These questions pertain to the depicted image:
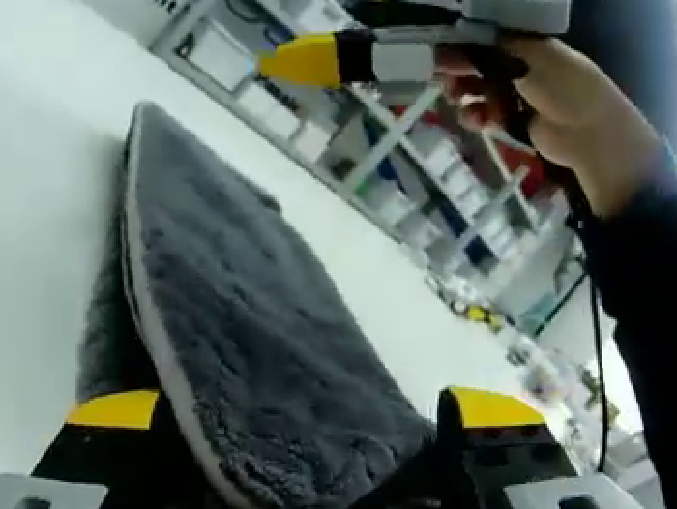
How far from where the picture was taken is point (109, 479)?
0.209 feet

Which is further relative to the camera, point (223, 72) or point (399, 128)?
point (399, 128)

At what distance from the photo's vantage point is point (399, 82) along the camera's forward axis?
0.711 ft

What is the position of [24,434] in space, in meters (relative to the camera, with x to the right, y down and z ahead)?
(-0.084, 0.053, 0.081)

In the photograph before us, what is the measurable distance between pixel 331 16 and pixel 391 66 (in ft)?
7.21

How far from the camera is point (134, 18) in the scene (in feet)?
6.69

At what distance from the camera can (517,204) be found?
13.673ft

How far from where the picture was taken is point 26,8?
1.152ft

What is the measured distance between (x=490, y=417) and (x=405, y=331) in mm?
434

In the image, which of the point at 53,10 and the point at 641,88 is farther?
the point at 641,88

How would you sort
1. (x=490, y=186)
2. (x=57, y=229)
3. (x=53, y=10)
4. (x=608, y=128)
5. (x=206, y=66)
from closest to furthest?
(x=57, y=229) → (x=608, y=128) → (x=53, y=10) → (x=206, y=66) → (x=490, y=186)

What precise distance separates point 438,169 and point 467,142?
0.73 m

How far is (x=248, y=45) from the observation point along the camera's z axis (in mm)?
2525

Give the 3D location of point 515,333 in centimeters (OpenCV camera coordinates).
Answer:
(71.2, 32.8, 152.6)

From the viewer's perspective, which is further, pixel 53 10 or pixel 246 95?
pixel 246 95

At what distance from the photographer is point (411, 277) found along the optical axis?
106.0 centimetres

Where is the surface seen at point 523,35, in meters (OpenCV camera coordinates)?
(0.106, -0.117, 0.188)

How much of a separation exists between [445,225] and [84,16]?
4128 millimetres

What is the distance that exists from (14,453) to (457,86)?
310mm

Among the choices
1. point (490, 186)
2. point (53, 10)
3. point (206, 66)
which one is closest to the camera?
point (53, 10)

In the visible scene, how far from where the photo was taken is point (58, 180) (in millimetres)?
187

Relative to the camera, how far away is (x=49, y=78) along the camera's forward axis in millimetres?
270

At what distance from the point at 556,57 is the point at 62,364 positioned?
26.7cm
